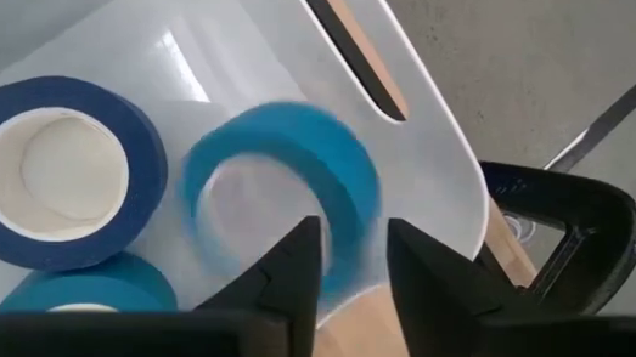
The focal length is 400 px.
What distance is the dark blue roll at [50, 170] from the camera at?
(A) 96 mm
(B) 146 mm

B

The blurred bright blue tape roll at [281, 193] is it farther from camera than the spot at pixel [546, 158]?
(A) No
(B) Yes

A

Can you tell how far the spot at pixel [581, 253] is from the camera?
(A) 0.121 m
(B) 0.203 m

B

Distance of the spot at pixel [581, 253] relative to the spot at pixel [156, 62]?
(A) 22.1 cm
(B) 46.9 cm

A

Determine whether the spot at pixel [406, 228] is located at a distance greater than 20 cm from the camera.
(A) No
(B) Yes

A

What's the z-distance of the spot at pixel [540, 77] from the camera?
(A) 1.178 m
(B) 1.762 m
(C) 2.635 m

A

